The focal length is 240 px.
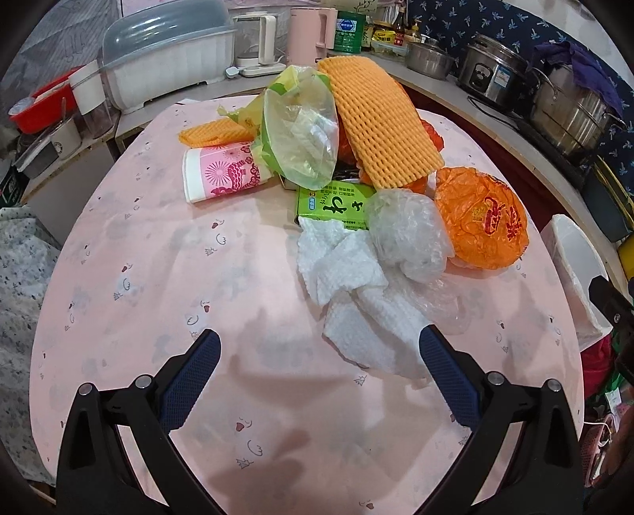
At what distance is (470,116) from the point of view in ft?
1.389

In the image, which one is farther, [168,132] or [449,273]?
[168,132]

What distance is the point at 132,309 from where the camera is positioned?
163mm

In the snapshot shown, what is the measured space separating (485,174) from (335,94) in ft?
0.500

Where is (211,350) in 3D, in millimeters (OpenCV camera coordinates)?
(-49, 43, 98)

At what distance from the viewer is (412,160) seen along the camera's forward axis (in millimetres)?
184

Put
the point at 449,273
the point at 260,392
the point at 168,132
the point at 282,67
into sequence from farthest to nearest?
the point at 282,67 → the point at 168,132 → the point at 449,273 → the point at 260,392

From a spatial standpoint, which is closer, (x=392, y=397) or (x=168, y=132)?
(x=392, y=397)

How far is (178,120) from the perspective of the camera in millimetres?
351

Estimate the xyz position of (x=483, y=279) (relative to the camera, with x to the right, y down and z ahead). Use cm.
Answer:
(16.7, 2.2, 20.6)

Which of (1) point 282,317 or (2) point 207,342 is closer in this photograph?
(2) point 207,342

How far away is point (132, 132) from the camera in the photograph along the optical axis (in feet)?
1.274

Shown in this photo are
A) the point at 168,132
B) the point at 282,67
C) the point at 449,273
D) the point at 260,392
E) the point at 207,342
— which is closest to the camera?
the point at 207,342

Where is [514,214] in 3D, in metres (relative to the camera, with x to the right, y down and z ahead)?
(0.200, -0.044, 0.185)

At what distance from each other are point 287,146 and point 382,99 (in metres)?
0.097

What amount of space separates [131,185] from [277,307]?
269mm

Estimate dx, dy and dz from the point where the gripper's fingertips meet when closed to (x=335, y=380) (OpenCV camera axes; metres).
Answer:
(0.012, 0.050, 0.020)

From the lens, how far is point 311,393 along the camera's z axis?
14.5 centimetres

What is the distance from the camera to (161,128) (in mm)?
339

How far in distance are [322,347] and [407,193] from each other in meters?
0.121

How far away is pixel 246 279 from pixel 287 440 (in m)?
0.126

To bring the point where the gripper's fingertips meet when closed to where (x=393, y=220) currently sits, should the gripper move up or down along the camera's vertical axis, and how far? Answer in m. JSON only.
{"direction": "up", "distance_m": 0.059}

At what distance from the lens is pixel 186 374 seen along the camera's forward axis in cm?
7.5

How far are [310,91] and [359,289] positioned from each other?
6.26 inches

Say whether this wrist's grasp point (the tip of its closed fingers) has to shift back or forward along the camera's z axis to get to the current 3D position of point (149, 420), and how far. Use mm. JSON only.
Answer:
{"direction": "back", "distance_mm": 85}

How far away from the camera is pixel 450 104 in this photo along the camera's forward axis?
45.0 cm

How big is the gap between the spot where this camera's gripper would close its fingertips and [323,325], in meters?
0.045
